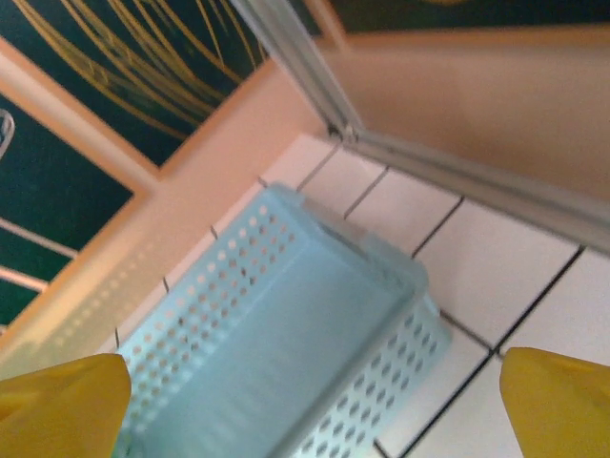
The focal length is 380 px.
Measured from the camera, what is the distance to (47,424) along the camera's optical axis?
2.62 inches

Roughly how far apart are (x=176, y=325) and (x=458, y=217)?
279 mm

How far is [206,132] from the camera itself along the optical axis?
0.49 meters

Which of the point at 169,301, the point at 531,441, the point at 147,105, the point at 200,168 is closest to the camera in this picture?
the point at 531,441

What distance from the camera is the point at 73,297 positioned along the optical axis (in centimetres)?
49.1

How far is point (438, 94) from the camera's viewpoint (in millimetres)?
353

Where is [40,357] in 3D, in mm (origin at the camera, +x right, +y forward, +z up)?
(-355, 501, -167)

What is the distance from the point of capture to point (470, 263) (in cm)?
29.0

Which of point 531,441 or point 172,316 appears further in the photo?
point 172,316

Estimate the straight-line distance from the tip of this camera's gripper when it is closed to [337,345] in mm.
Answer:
228

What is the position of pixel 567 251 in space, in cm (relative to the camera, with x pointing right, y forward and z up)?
(18.0, 25.6, -1.3)

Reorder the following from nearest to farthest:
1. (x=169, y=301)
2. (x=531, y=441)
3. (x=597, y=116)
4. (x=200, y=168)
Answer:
(x=531, y=441) → (x=597, y=116) → (x=169, y=301) → (x=200, y=168)

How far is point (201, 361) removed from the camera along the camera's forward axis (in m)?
0.39

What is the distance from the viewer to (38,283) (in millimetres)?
464

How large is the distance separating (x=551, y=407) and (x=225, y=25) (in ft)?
1.62

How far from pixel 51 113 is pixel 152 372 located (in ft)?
0.97

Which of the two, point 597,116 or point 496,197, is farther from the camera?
point 496,197

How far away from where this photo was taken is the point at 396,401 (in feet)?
0.81

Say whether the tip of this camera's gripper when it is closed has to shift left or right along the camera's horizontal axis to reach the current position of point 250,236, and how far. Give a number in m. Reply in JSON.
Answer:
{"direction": "left", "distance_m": 0.056}

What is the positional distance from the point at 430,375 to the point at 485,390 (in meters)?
0.04

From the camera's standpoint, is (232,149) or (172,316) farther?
(232,149)

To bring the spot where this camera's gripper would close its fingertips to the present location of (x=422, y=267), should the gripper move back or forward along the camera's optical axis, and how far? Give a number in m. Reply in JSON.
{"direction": "forward", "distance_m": 0.121}

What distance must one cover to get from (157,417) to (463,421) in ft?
0.98

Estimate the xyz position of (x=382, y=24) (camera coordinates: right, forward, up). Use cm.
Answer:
(7.2, 34.6, 19.3)

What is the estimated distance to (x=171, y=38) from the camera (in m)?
0.43

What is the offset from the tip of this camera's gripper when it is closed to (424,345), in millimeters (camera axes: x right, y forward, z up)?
(74, 145, -37)

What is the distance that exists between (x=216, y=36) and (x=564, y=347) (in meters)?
0.46
